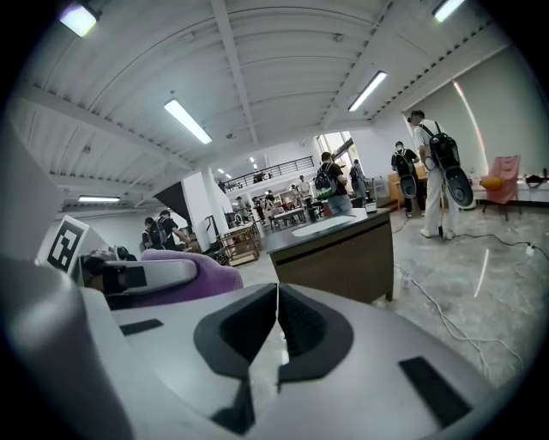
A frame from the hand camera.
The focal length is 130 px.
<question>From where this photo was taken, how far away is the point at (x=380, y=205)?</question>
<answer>About 307 centimeters.</answer>
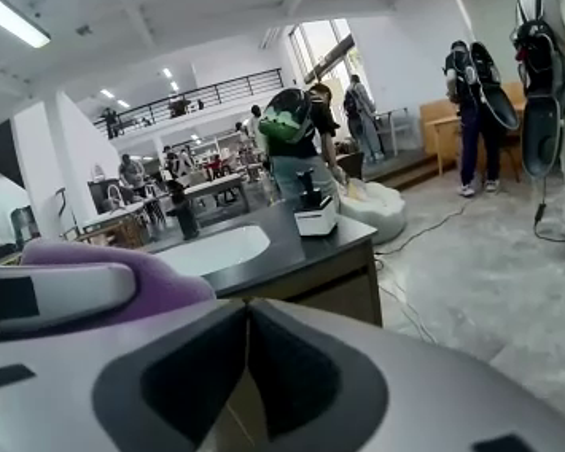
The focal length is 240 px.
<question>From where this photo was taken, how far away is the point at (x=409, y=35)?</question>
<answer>About 302 centimeters.</answer>
